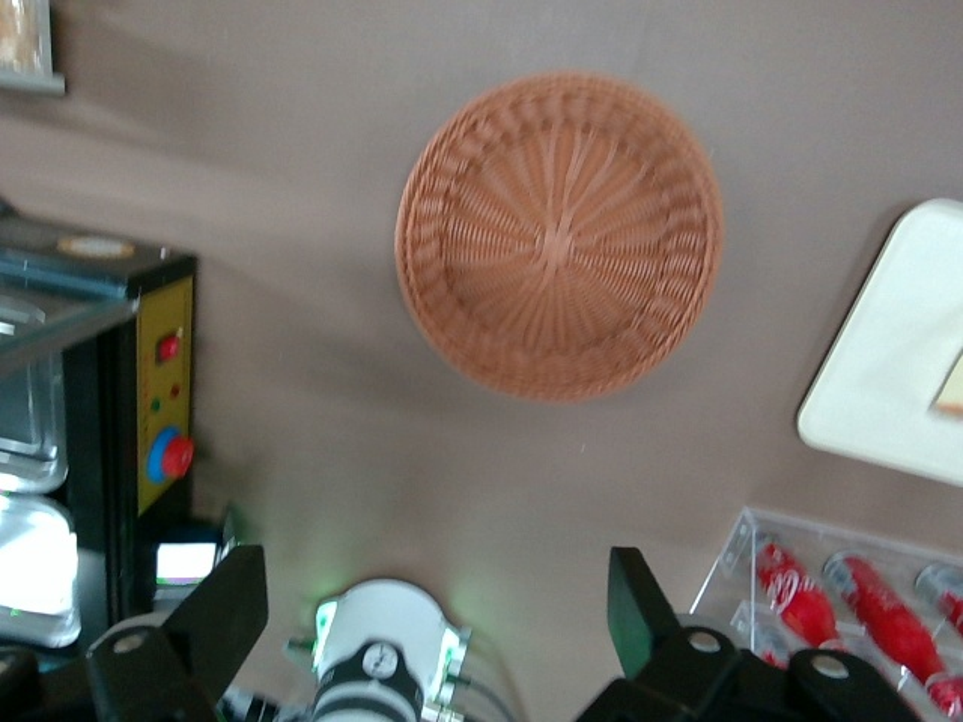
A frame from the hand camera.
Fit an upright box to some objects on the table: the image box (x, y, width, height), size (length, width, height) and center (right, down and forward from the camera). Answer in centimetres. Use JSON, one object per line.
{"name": "round wicker basket", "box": [396, 72, 326, 330], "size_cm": [28.3, 28.2, 5.5], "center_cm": [7.0, -11.0, 55.3]}

